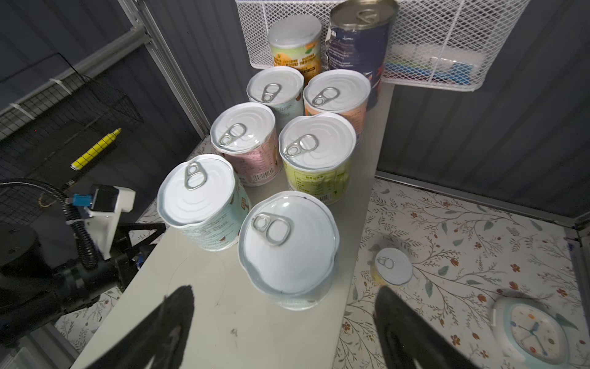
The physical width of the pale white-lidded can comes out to 7.2 centimeters.
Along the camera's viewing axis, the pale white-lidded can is 14.9 centimeters out.
